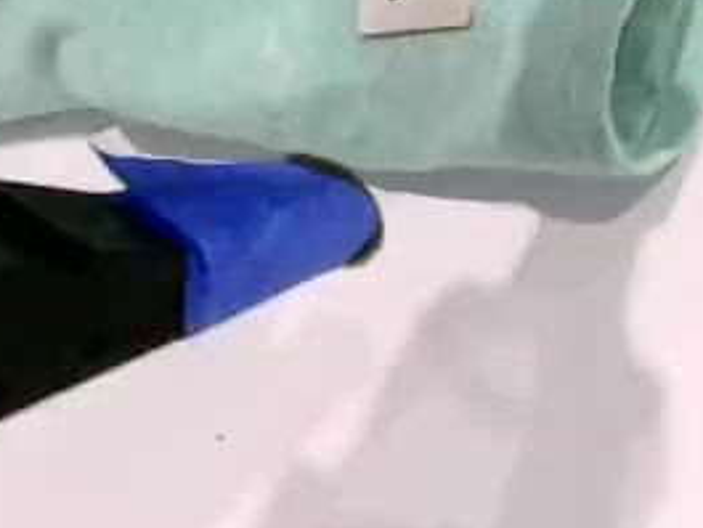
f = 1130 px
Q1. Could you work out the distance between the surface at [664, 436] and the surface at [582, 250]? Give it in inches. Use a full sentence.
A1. From the surface at [664, 436] to the surface at [582, 250] it is 1in.

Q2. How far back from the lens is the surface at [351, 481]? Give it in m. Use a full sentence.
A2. From the lens, the surface at [351, 481] is about 0.16m away.

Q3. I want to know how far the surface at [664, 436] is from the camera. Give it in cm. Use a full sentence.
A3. The depth of the surface at [664, 436] is 13cm.

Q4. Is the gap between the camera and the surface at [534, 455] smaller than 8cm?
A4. No.

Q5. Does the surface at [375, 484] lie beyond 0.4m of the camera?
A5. No.

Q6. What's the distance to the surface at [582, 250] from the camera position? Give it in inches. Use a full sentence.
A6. The surface at [582, 250] sits 6in from the camera.

